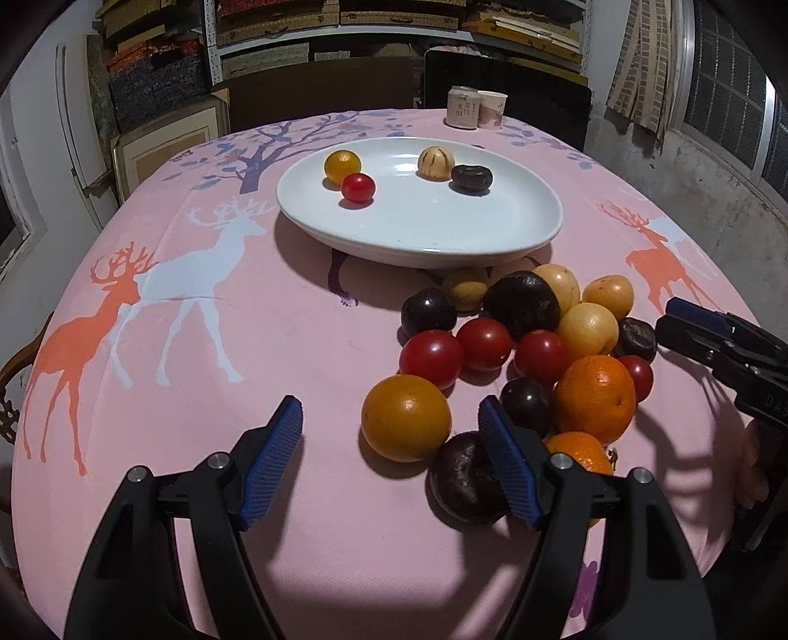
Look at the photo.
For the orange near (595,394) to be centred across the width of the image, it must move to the left.
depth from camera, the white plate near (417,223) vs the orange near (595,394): farther
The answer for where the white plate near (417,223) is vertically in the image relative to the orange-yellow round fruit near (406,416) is up.
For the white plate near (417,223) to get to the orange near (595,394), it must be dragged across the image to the right.
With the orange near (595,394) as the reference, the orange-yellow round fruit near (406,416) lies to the left in the picture.
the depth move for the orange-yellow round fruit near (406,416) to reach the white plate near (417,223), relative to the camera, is farther
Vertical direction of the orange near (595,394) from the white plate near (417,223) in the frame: down
